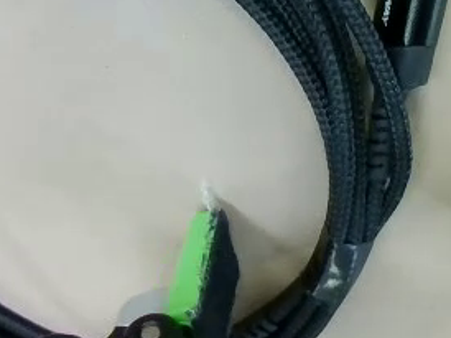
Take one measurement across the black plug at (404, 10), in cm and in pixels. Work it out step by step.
Actual size: about 1.5 cm
Edge pixels: (376, 5), (444, 19)
Size in the image = sqrt((444 - 376)^2 + (19 - 5)^2) = 69 px
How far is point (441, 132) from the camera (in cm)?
14.3
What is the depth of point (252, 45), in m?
0.136
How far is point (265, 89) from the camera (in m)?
0.140
